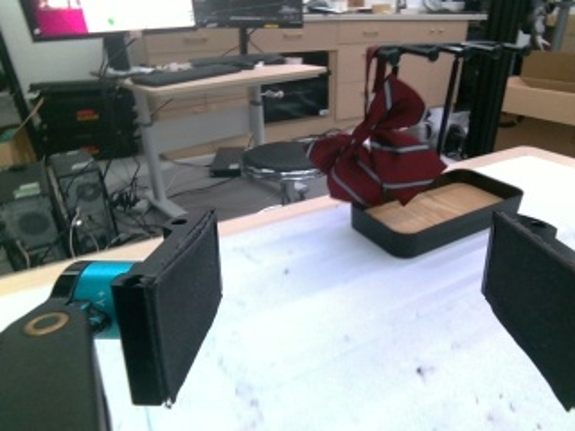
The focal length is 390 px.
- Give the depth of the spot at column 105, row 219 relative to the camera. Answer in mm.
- around 1585mm
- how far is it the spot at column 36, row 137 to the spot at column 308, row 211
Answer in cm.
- around 249.7cm
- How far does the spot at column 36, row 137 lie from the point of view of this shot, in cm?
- around 242.0cm
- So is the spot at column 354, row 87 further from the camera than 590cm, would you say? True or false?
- false
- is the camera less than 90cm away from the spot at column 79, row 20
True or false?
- false
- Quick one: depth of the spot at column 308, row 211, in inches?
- around 19.2in
